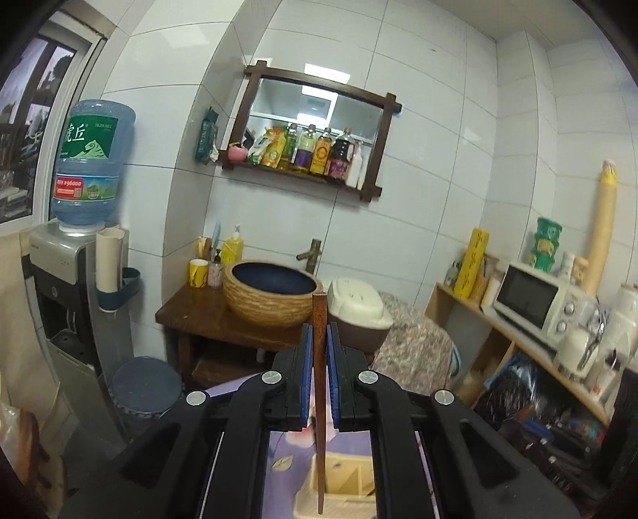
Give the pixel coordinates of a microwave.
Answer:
(534, 300)

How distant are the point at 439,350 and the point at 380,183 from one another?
2.657 feet

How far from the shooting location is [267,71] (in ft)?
2.841

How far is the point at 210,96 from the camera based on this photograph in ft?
2.202

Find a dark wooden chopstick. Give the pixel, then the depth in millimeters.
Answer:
(320, 399), 113 millimeters

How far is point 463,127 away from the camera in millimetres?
1063

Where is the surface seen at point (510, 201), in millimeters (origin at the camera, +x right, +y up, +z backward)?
(1032, 360, -989)

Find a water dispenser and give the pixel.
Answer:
(80, 240)

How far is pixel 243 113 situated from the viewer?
0.933m

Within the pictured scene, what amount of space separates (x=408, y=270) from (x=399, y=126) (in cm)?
76.4

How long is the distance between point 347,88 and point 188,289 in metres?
1.159

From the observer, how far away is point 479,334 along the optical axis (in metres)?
1.078

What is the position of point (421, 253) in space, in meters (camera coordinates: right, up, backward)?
(0.551, 0.076, -1.252)

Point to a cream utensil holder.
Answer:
[343, 479]

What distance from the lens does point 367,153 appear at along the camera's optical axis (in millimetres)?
1072

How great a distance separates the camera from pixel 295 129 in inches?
37.63

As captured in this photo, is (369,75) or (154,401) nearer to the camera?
(154,401)

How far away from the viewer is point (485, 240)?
1030mm

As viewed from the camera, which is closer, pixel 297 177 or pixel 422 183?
pixel 297 177

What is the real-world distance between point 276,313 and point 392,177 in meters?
0.848

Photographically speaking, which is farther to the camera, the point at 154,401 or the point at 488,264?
the point at 488,264
